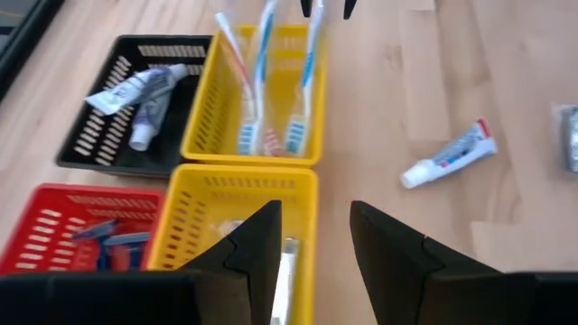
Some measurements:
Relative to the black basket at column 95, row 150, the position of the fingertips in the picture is lower.
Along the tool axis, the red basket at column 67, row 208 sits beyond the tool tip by 12.5 cm.
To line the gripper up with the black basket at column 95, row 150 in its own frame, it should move 20.0 cm to the left and 2.6 cm down.
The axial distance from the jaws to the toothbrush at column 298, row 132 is 15.8 cm.
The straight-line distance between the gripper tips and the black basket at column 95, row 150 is 26.4 cm.
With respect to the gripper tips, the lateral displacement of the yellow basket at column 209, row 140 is 8.7 cm to the left.
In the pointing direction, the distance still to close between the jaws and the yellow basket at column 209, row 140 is 16.9 cm.
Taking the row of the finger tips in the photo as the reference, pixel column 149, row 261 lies below it.
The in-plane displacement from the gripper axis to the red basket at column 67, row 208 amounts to 20.4 cm to the left and 6.5 cm down.
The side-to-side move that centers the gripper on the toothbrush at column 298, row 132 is 0.4 cm to the left.
